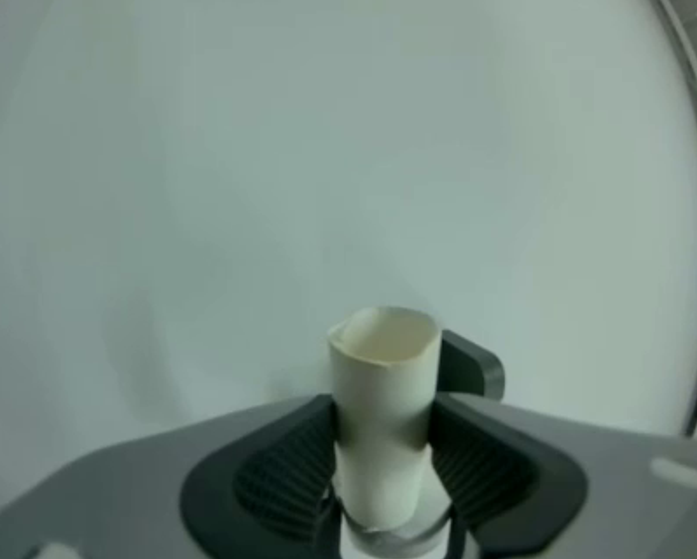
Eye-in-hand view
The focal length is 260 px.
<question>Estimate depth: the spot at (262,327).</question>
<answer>22.9 centimetres</answer>
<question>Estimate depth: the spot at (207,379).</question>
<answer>22.6 centimetres</answer>
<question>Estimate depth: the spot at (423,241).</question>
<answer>23.7 centimetres</answer>
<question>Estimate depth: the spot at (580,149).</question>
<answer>24.9 centimetres</answer>
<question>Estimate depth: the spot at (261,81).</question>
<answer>20.8 centimetres</answer>
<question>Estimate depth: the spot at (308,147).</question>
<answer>22.0 centimetres</answer>
